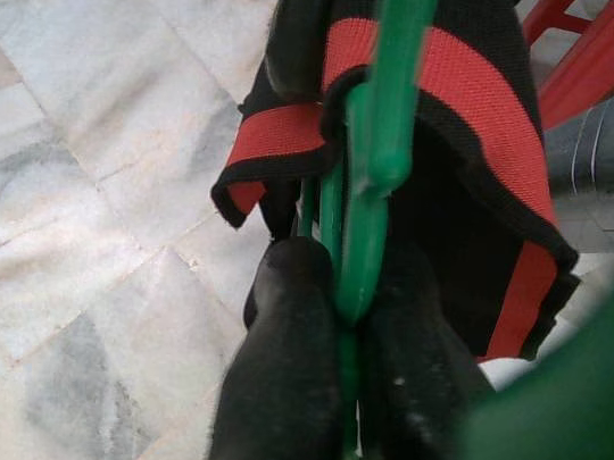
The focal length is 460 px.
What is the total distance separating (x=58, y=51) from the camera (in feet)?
3.261

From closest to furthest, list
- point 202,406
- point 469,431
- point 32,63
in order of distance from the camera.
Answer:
point 469,431 → point 202,406 → point 32,63

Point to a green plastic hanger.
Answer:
[379, 134]

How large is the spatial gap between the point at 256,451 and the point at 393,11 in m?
0.064

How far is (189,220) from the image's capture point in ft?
2.790

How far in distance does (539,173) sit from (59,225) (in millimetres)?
897

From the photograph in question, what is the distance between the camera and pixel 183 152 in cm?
90.5

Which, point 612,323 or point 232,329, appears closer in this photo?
point 612,323

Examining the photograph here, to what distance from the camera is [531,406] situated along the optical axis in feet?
0.225

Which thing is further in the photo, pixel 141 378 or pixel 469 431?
pixel 141 378

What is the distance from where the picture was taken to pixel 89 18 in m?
1.035

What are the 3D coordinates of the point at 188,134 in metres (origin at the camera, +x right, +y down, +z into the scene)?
(-0.238, -0.192, 0.922)

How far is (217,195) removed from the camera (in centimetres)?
13.6

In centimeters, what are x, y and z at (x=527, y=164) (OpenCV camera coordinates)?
(4.5, -1.3, 9.2)

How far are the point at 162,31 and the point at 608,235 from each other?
100.1cm

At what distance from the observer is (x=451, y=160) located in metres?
0.087

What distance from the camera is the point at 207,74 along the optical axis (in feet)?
3.222

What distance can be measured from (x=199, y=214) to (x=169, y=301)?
0.561ft
